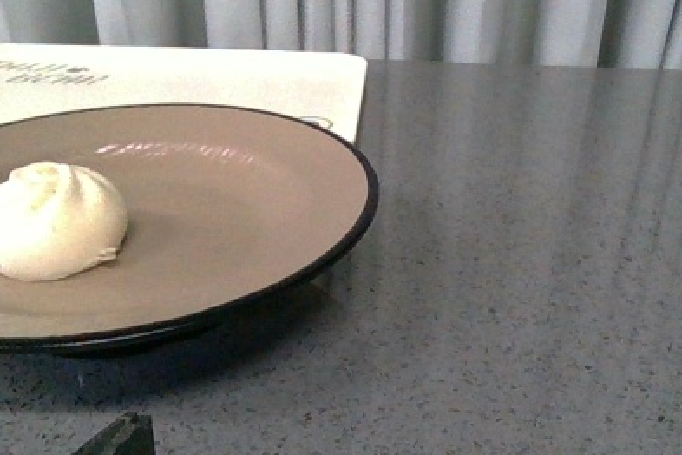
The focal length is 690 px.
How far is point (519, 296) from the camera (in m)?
0.317
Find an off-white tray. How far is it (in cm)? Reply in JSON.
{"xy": [14, 87], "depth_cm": 59.7}
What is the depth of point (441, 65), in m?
0.696
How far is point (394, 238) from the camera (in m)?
0.365
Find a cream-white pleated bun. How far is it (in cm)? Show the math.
Location: (49, 221)
Endpoints: (50, 162), (50, 280)
Size in pixels = 280 - 162 = 118 px
Physical size ≈ 4.8 cm
Distance from the camera = focal length * physical size / size in pixels = 690 * 4.8 / 118 = 28.1 cm
